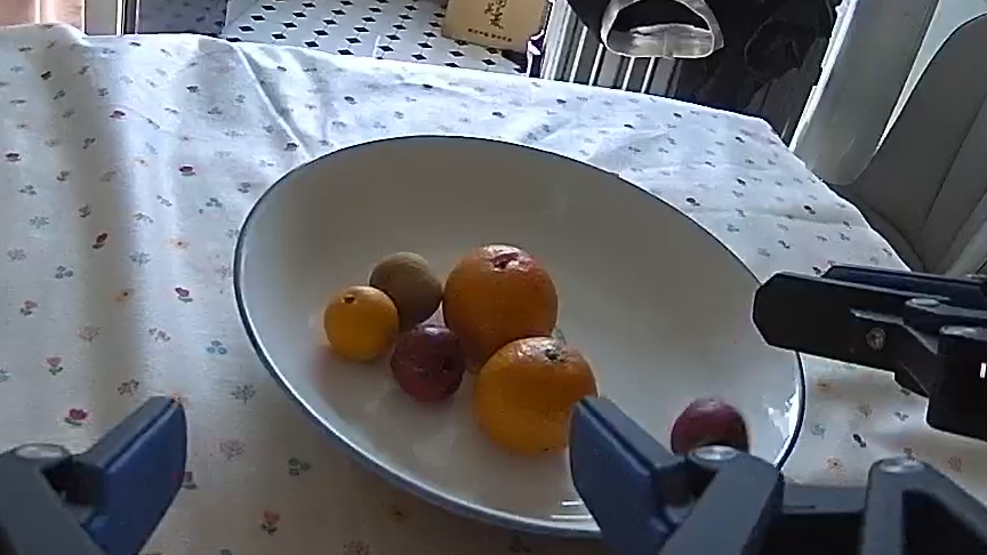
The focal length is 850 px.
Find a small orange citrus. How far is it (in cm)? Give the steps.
Pixel: (527, 394)
Opposite edges: (501, 446), (562, 341)
Span in pixels = √((562 − 501)² + (446 − 341)²) = 121 px
Physical span ≈ 3.8 cm
Distance = focal length × physical span ÷ span in pixels = 850 × 3.8 ÷ 121 = 26.7 cm
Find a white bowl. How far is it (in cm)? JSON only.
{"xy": [654, 296], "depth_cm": 33.9}
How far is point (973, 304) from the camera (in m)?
0.18
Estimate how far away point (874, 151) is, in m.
1.21
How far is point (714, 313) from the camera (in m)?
0.32
